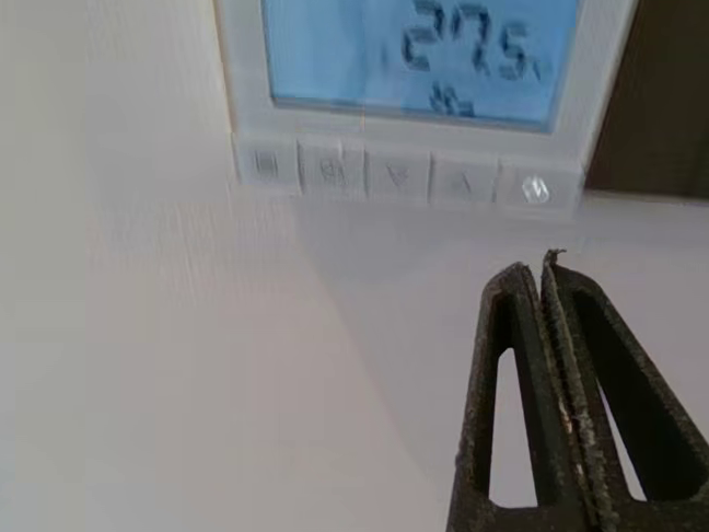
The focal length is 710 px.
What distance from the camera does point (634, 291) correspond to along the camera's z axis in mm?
218

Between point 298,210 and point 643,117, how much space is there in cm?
10.0

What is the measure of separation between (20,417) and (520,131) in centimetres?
23.9

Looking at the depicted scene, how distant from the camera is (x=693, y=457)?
85 mm

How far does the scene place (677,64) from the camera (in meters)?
0.156

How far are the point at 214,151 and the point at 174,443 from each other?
0.152m

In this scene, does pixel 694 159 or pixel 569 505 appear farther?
pixel 694 159

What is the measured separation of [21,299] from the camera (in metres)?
0.254

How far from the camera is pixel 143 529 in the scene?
352 millimetres

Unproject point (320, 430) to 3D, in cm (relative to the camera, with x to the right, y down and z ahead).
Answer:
(-1.4, 6.8, 29.1)

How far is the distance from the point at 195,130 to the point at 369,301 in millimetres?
77

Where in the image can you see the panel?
(423, 21)

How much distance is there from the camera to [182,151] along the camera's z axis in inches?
8.05

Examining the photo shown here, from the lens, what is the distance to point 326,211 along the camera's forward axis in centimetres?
21.2

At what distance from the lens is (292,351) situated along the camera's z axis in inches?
10.20

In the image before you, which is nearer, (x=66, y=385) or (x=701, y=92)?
(x=701, y=92)

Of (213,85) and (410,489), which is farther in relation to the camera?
(410,489)

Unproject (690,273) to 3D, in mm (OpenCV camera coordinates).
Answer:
(105, 2, 211)
